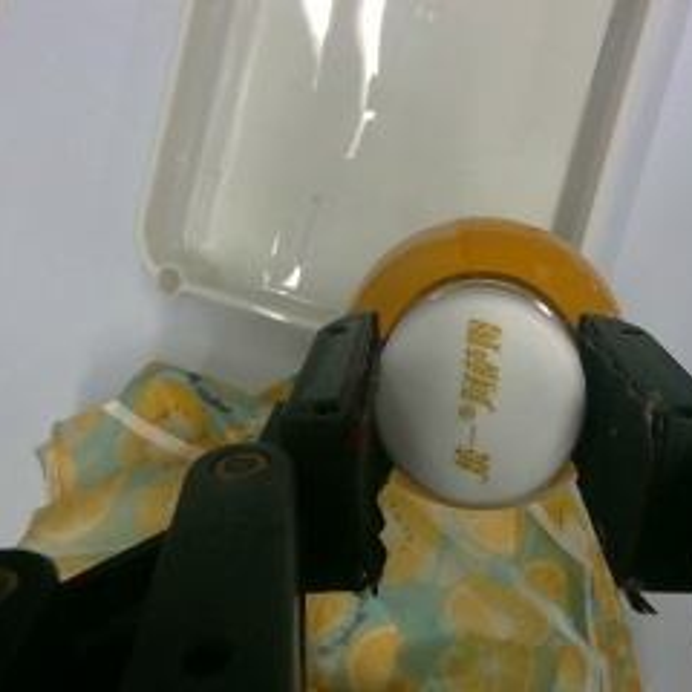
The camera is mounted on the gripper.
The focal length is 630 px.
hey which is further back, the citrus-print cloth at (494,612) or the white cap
The citrus-print cloth
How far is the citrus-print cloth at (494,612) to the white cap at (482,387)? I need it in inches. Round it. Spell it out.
Eight inches
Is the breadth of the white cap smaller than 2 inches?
Yep
